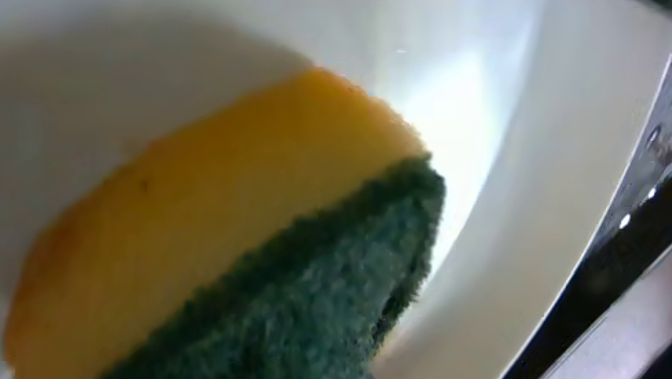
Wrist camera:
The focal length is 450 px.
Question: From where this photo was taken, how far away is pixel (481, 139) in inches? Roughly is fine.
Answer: approximately 4 inches

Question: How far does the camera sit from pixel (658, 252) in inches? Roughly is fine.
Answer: approximately 7 inches

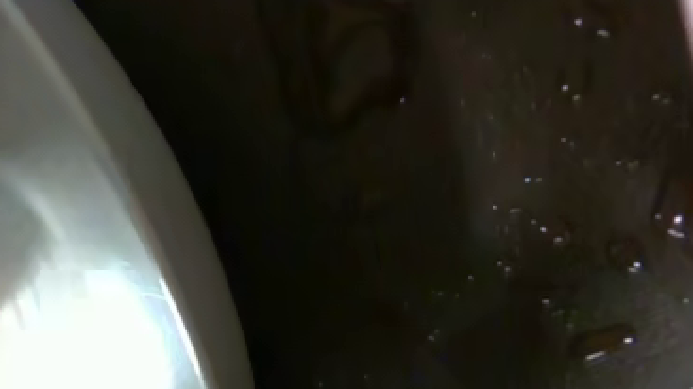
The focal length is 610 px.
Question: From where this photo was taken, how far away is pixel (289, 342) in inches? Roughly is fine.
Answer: approximately 3 inches

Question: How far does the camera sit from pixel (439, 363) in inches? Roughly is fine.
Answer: approximately 3 inches

